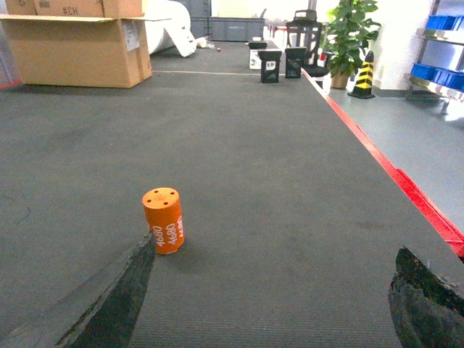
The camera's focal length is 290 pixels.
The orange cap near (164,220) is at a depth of three hundred fifty-three millimetres.
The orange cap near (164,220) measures forty-one millimetres across.
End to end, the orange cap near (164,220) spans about eighty-eight millimetres.
